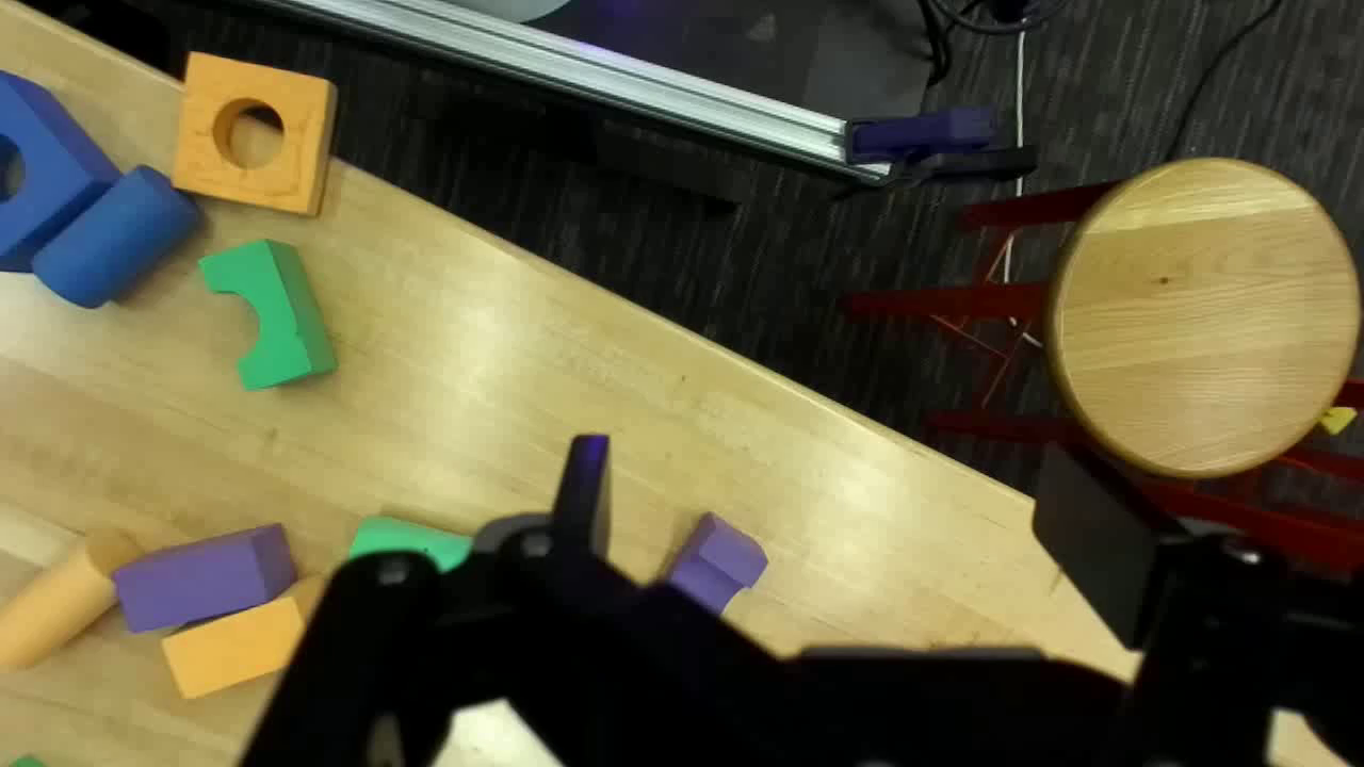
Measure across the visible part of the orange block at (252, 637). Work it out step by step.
Physical size ≈ 3.7 cm
Endpoints: (242, 612), (267, 673)
Apparent size = sqrt((267 - 242)^2 + (673 - 612)^2) = 66 px
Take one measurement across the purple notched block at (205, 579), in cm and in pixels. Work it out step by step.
Physical size ≈ 4.2 cm
Endpoints: (196, 542), (214, 616)
Apparent size = sqrt((214 - 196)^2 + (616 - 542)^2) = 76 px
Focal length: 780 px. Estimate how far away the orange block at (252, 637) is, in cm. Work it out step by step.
Distance from the camera = focal length * physical size / apparent size = 780 * 3.7 / 66 = 43.7 cm
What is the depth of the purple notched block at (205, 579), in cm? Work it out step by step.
Distance from the camera = focal length * physical size / apparent size = 780 * 4.2 / 76 = 43.1 cm
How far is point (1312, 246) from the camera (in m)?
0.812
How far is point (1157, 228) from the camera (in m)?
0.803
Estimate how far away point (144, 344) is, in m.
0.454
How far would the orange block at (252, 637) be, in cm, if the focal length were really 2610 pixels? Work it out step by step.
Distance from the camera = focal length * physical size / apparent size = 2610 * 3.7 / 66 = 146.3 cm
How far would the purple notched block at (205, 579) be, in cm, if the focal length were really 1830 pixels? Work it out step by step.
Distance from the camera = focal length * physical size / apparent size = 1830 * 4.2 / 76 = 101.1 cm
